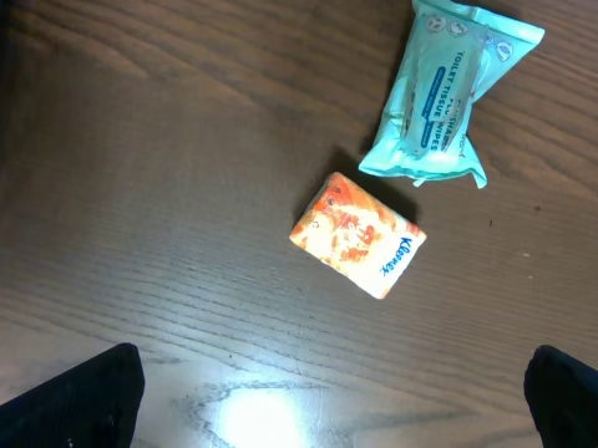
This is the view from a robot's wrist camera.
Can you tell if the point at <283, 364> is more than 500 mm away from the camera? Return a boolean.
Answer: False
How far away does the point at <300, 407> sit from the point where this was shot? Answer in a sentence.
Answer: The point at <300, 407> sits about 296 mm away.
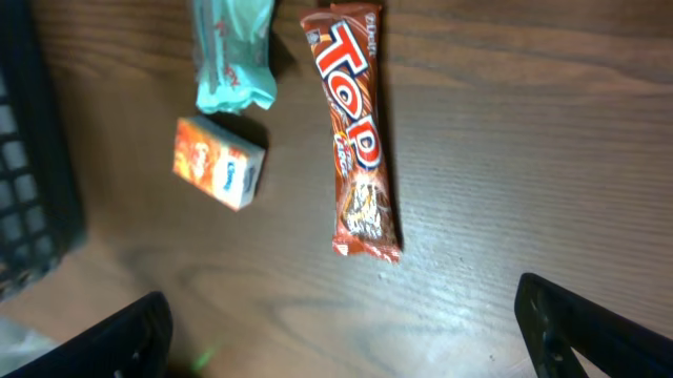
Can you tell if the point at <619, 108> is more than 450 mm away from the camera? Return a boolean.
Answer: False
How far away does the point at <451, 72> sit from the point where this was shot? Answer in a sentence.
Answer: The point at <451, 72> sits about 209 mm away.
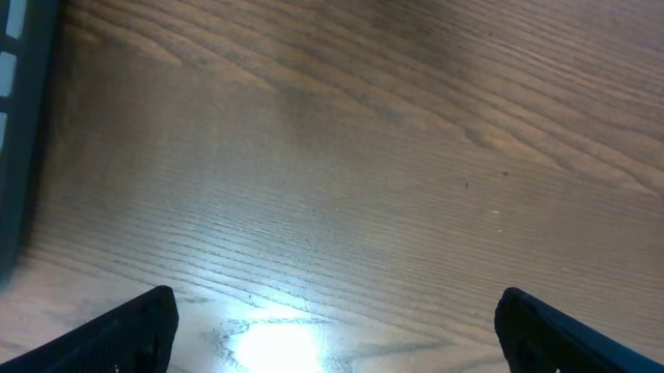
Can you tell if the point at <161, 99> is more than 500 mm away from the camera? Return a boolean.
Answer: False
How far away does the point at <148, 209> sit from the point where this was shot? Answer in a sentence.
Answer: The point at <148, 209> sits about 270 mm away.
